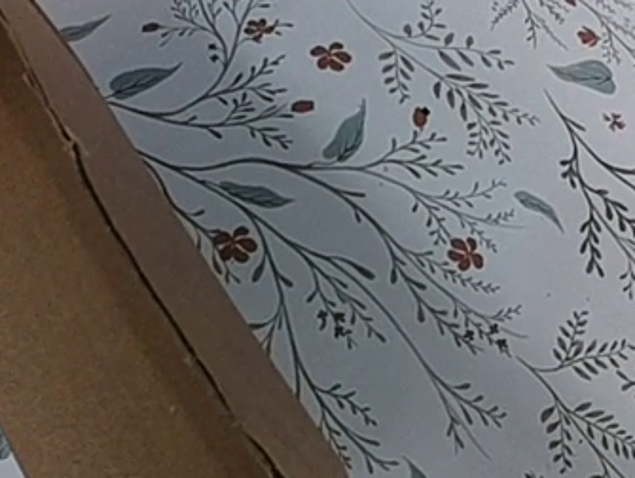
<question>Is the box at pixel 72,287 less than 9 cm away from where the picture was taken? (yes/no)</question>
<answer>no</answer>
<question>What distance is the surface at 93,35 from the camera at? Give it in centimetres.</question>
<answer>I'd say 27.8 cm.</answer>
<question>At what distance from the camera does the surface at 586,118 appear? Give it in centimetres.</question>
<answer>Depth: 27.2 cm.</answer>
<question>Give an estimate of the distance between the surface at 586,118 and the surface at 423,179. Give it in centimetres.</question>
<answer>Close to 8.6 cm.</answer>
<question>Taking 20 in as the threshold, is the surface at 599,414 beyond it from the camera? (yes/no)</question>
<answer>no</answer>
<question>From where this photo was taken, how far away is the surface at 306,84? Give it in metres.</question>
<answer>About 0.271 m from the camera.</answer>
